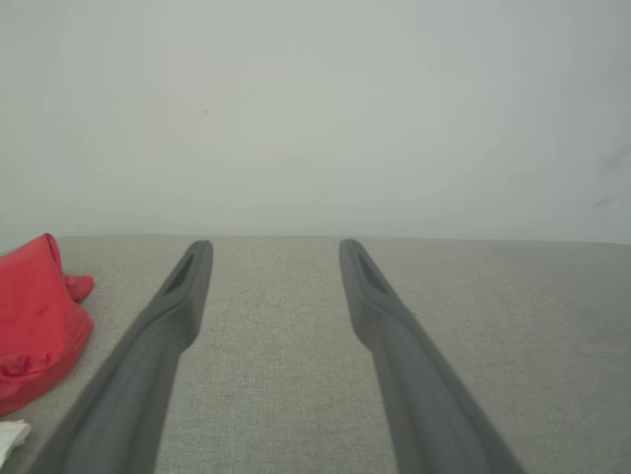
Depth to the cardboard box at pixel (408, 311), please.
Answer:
Can't see any cardboard box.
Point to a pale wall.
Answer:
(289, 99)
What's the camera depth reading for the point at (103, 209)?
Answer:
About 59.5 cm.
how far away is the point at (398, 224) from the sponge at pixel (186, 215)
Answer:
Not in frame.
